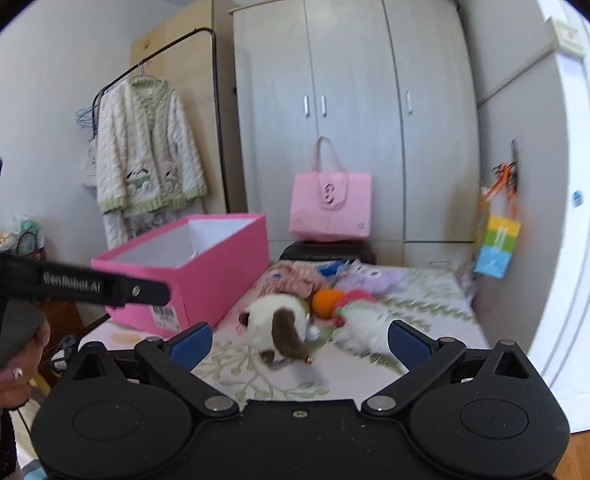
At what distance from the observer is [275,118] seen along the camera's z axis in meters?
1.07

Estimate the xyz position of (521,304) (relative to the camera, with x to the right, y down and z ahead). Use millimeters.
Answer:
(636, 128, 594)

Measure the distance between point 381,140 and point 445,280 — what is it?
2.525 feet

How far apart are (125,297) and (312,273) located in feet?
0.89

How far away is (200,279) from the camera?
0.33m

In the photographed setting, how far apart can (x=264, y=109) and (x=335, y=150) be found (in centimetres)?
36.5

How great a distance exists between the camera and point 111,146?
84.3 cm

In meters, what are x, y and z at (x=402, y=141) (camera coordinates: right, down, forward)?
(0.417, -0.483, 0.997)

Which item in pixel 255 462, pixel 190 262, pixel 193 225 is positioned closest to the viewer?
pixel 255 462

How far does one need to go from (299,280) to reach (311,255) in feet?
2.17

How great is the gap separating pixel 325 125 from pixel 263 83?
34.7cm

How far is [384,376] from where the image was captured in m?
0.26

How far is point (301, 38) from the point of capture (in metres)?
0.91

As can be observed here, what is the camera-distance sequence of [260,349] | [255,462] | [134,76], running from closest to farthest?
[255,462], [260,349], [134,76]

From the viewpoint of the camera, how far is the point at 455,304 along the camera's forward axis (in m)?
0.37

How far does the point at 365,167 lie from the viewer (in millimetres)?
1068

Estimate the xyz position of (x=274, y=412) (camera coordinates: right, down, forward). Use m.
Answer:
(-0.006, 0.032, 0.052)

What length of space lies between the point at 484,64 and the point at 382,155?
65.1cm

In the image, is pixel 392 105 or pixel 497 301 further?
pixel 392 105

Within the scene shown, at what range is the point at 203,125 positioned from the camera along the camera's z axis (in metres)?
1.25

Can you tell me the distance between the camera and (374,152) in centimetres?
103.9

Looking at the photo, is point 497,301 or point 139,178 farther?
point 139,178

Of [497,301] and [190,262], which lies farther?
[497,301]
